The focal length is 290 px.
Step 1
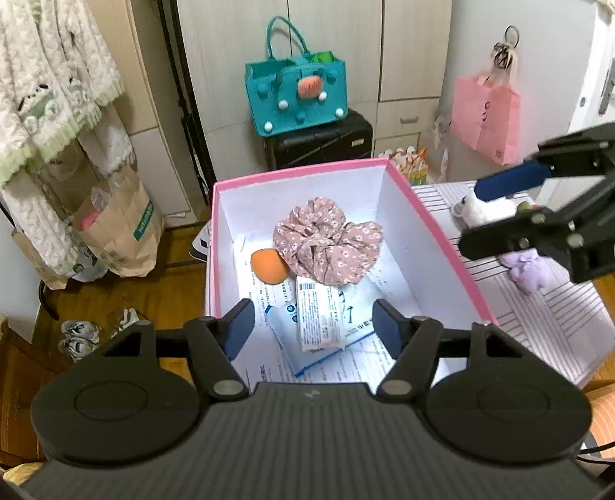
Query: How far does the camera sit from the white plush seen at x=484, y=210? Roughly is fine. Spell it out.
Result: Thirty-three centimetres.
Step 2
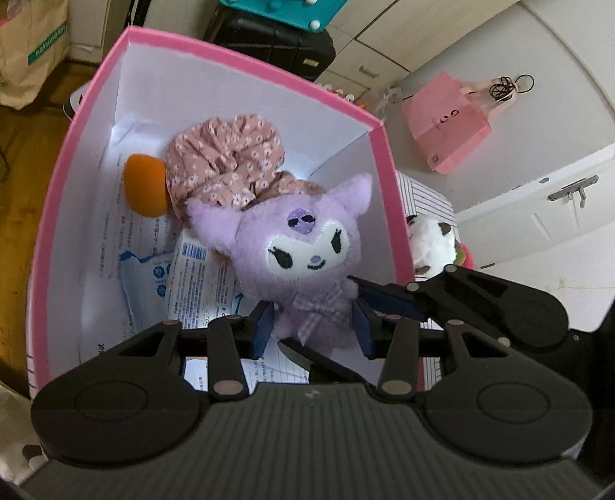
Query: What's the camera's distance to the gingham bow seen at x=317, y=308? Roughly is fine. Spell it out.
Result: Fourteen centimetres.
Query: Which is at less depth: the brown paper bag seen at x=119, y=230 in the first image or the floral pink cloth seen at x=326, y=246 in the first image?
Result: The floral pink cloth.
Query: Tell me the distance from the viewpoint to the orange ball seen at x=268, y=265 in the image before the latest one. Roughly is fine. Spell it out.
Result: Thirty-one centimetres.
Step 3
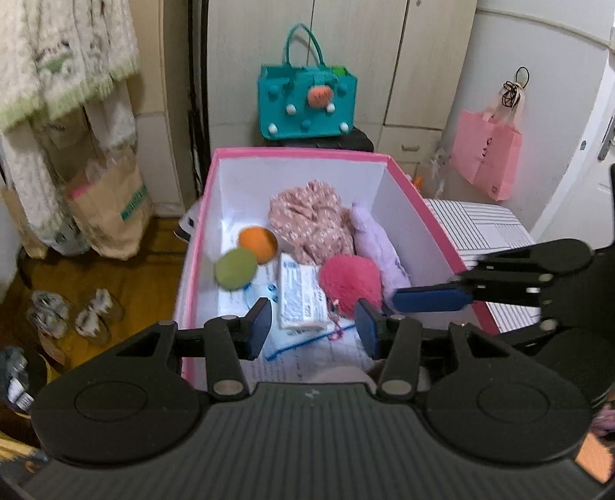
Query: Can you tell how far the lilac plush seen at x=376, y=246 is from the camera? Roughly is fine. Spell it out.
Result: Twenty-seven centimetres.
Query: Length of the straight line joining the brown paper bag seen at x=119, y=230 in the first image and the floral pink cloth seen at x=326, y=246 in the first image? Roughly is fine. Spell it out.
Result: Eighty-two centimetres.
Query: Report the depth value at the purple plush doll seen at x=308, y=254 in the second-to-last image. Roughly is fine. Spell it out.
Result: Fourteen centimetres.
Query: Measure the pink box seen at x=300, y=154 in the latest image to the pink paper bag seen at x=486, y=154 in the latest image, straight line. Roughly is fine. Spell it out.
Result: Eighty-eight centimetres.
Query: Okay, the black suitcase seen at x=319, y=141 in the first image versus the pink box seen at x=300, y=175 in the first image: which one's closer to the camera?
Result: The pink box.
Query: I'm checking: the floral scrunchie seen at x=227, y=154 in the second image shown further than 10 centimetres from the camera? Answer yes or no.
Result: Yes.
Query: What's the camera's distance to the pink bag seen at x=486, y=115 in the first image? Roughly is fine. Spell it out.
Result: Eighty centimetres.
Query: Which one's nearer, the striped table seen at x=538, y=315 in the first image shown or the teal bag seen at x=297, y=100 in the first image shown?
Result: The striped table.
